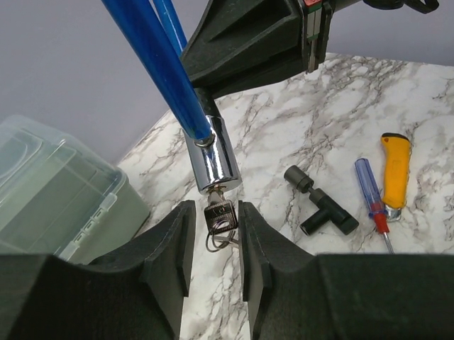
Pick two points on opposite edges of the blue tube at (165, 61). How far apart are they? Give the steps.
Real span ≈ 1.1 cm
Edges: (149, 72), (176, 55)
Span in the image = √((176 - 149)² + (72 - 55)²) = 32 px
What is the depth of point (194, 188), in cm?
51.7
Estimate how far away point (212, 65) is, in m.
0.16
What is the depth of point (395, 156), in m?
0.41
